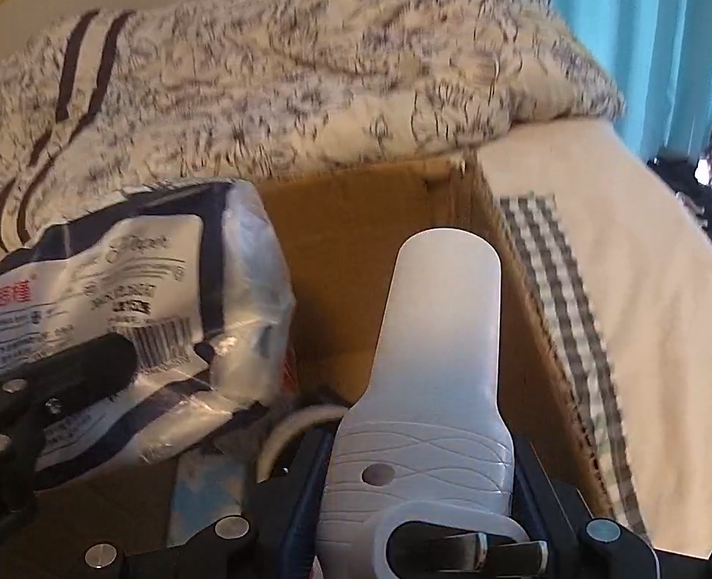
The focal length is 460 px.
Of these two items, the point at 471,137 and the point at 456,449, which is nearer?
the point at 456,449

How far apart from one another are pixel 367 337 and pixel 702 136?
179.9cm

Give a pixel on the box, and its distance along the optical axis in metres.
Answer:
(359,228), 0.275 metres

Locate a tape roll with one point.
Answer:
[293,427]

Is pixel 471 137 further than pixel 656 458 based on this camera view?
Yes

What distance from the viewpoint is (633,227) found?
0.397m

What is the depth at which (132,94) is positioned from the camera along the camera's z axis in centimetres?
87.0

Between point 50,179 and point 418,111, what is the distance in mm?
664

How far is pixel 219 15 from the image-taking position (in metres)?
0.819

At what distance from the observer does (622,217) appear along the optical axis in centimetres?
41.1

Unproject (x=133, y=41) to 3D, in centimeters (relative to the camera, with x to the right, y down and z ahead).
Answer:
(-55.3, -60.0, 89.1)

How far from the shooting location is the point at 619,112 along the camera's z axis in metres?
0.607

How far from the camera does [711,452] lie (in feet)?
0.721

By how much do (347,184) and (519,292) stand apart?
0.418 feet

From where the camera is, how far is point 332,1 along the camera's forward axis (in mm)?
698

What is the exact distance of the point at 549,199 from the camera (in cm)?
44.3

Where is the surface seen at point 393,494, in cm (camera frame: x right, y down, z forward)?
(0.6, 3.9, 8.0)

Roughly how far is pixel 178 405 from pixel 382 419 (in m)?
0.079

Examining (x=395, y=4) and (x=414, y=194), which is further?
(x=395, y=4)
